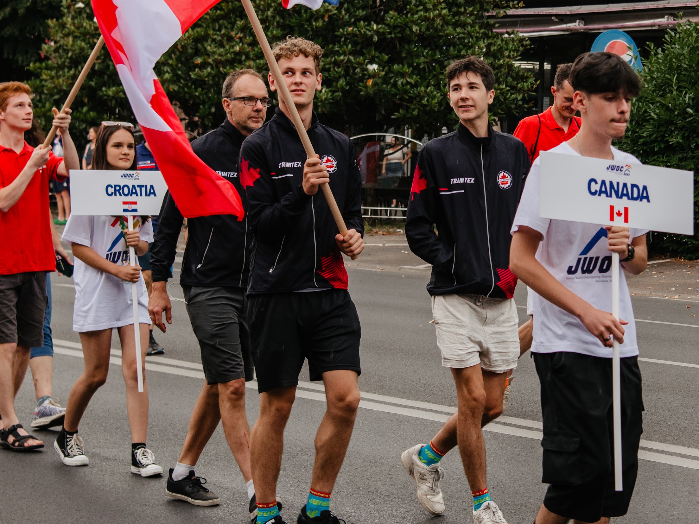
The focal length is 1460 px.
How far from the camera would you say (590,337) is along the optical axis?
4.71m

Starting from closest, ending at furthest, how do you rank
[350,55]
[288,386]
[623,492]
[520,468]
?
1. [623,492]
2. [288,386]
3. [520,468]
4. [350,55]

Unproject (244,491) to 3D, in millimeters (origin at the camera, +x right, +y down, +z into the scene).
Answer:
(-492, 1074, 6905)

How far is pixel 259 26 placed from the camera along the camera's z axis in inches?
209

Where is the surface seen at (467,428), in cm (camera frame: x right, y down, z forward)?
(49, 69, 606)

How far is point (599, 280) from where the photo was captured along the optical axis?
4835 mm

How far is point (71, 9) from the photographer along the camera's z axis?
97.5 ft

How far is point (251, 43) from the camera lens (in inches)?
1047

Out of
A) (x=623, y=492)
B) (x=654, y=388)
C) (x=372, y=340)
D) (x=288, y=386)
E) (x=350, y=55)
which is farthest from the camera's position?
(x=350, y=55)

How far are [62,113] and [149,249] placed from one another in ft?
2.69

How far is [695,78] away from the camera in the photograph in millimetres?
20462

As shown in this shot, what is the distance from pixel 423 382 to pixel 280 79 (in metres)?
4.77

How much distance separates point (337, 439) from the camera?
5766 mm

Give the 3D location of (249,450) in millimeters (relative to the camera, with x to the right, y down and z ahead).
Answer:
(-420, 793, 6186)

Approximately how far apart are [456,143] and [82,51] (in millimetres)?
23325

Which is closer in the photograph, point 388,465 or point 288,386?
point 288,386

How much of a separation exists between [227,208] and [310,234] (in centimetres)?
39

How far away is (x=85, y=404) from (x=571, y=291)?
352 cm

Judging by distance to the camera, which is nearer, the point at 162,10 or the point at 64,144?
the point at 162,10

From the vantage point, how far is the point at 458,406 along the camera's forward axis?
631 centimetres

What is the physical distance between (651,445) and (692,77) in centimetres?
1346

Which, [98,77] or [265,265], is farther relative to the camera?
[98,77]

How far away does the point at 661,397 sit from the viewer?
31.2ft
